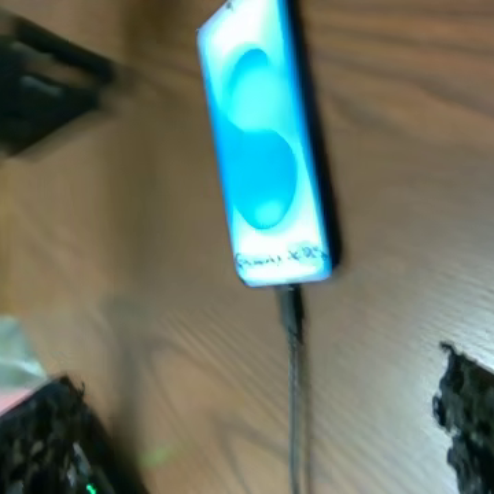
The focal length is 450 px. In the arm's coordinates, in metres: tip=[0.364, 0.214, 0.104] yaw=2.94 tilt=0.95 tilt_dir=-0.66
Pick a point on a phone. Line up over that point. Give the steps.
Phone: at (254, 69)
Going straight down, the gripper lands at: (481, 327)
Error right in the image ≈ -0.110 m
Error up in the image ≈ 0.118 m
Image right, in the arm's axes = (cos(yaw), sin(yaw)) = (cos(2.94), sin(2.94)) = (-0.980, 0.200)
Image up, in the arm's axes = (-sin(yaw), cos(yaw)) = (-0.200, -0.980)
Move = error right × image right + error up × image up = -0.110 × (-0.980, 0.200) + 0.118 × (-0.200, -0.980) = (0.084, -0.138) m
Goal = tip + move = (0.364, 0.214) + (0.084, -0.138) = (0.448, 0.076) m
Length of the move = √(0.084² + (-0.138)²) = 0.162 m
Lined up before moving (within 0.02 m)? 0.162 ≥ 0.02, so no
